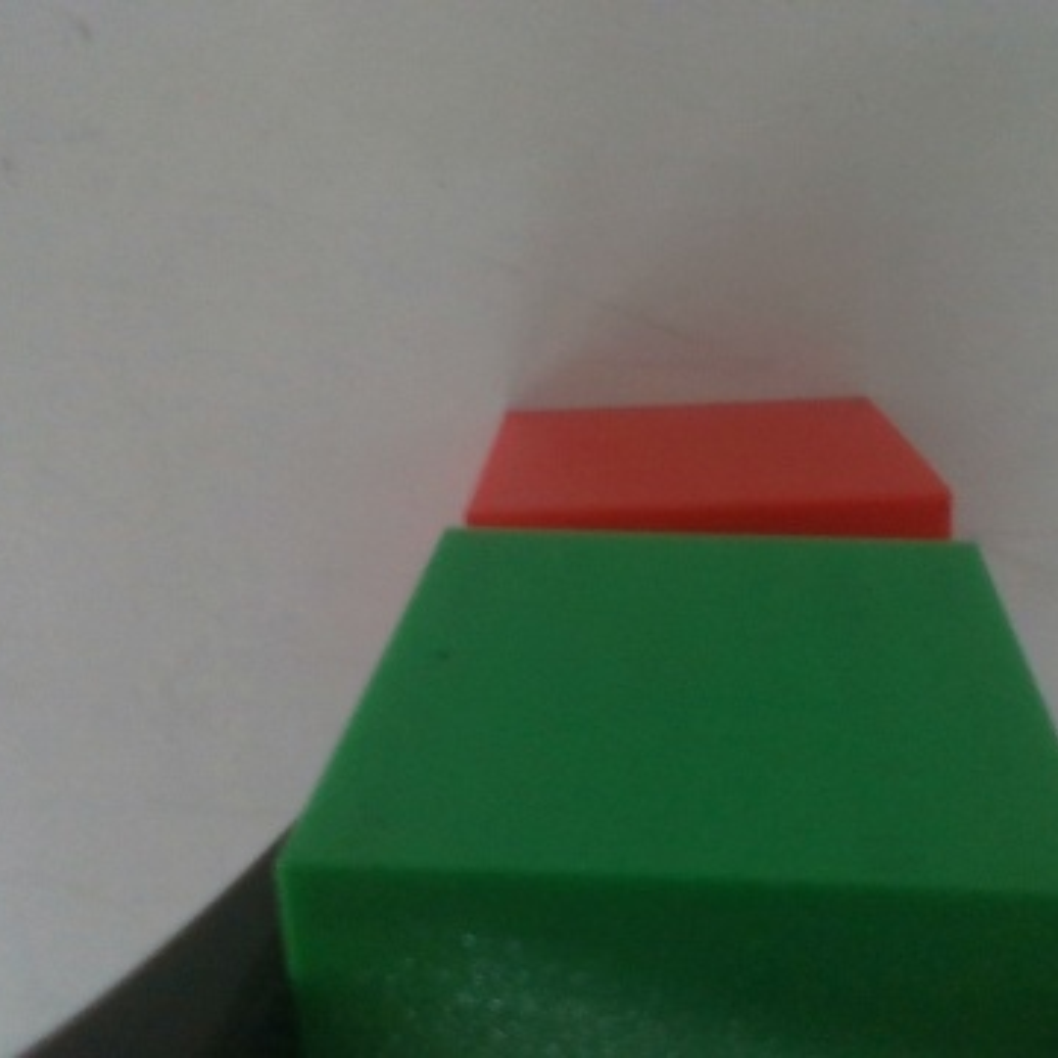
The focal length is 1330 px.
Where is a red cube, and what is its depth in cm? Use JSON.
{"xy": [709, 468], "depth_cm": 15.5}
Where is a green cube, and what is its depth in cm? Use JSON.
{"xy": [703, 771], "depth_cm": 9.3}
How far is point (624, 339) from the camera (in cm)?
17.8
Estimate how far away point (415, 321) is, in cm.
17.6
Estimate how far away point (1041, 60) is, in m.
0.170
